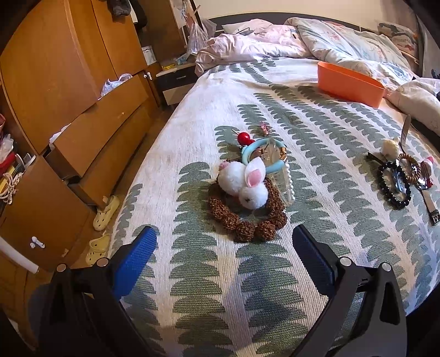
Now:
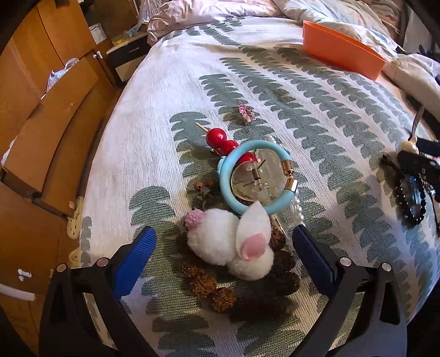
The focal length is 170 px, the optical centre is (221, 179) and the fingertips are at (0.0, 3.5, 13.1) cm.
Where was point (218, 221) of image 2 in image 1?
[236, 166]
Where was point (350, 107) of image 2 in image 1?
[344, 126]
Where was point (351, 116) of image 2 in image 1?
[343, 131]
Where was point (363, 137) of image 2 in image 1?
[350, 144]
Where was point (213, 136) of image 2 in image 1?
[241, 136]
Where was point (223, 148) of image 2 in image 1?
[247, 144]
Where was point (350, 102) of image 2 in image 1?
[345, 123]
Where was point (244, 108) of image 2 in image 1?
[265, 126]
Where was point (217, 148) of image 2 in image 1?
[243, 144]
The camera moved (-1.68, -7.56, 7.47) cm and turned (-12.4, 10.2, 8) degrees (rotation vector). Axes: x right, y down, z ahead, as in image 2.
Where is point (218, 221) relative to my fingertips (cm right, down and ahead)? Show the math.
Same point in image 1: (236, 166)
Lens distortion: small
Corrected for the turn = (236, 166) rotated by (12.4, -10.2, -8) degrees = (201, 128)
Parallax in y = 128 − 221 = -93 px
Pixels from centre = 128 − 179 = -51 px
Depth = (focal length × move down − pixels from centre × move ahead) ÷ parallax = (170 × (-7.56) − (-51) × 7.47) ÷ (-93) = (-1285.2 − (-380.97)) ÷ (-93) = -904.23 ÷ (-93) = 9.7 cm
Right of the camera = (x − centre x) × depth ÷ focal length = (218 − 221) × 9.7 ÷ 170 = -0.2 cm
Down from the camera = (y − centre y) × depth ÷ focal length = (221 − 179) × 9.7 ÷ 170 = 2.4 cm
From the fingertips = (right, down, depth) − fingertips = (-0.2, 2.4, 9.7) − (0.0, 3.5, 13.1) = (-0.2, -1.1, -3.4) cm
Would the fingertips close on that exact spot? no
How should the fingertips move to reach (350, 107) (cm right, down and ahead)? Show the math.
Same point in image 1: (344, 126)
Lens distortion: too large to triangulate
Depth by eye ≈ 16.9 cm
Right of the camera ≈ 18.0 cm
Down from the camera ≈ -10.0 cm
From the fingertips = (right, down, depth) − fingertips = (18.0, -10.0, 16.9) − (0.0, 3.5, 13.1) = (18.0, -13.5, 3.8) cm
Would the fingertips close on that exact spot? no
